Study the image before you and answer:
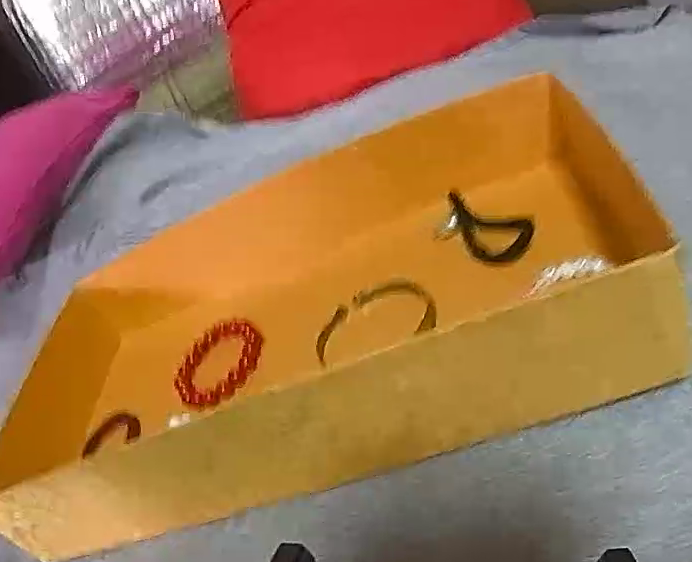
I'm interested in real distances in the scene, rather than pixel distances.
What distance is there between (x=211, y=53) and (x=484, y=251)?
845 millimetres

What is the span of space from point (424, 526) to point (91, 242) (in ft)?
1.759

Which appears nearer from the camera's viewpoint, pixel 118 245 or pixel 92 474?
pixel 92 474

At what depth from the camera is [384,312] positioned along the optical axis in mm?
312

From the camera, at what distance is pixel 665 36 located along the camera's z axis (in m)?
0.470

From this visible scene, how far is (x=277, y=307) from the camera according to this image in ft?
1.245

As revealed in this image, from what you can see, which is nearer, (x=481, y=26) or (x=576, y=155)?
(x=576, y=155)

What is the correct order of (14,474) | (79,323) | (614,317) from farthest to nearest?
(79,323)
(14,474)
(614,317)

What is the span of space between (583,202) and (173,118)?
54.0 centimetres

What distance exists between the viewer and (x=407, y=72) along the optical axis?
0.714m

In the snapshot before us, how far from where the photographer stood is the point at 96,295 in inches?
17.26

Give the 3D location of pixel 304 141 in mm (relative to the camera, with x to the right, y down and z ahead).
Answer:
(-44, -140, 608)

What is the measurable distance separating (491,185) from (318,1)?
52.6cm

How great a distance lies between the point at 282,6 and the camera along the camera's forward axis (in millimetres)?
797

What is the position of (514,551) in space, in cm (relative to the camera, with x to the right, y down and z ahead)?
(5.6, 9.2, 18.9)

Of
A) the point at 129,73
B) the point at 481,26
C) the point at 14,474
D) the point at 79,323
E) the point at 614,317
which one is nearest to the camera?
the point at 614,317

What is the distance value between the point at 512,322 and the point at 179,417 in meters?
0.212

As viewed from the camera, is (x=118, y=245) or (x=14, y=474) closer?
(x=14, y=474)

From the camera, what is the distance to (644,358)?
0.197 metres

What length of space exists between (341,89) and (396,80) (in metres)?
0.105

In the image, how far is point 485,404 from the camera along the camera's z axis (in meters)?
0.214

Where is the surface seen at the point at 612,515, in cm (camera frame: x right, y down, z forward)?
(8.9, 7.8, 18.1)

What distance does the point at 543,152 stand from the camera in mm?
360
